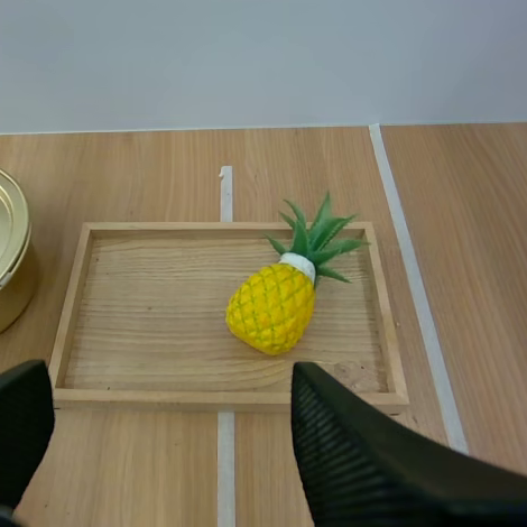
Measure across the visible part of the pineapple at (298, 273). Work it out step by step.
Physical span ~ 11.6 cm
Edges: (256, 349), (331, 215)
Span in the image = sqrt((331 - 256)**2 + (349 - 215)**2) = 154 px
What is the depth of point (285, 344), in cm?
30.7
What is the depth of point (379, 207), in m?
0.420
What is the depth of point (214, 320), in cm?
35.7
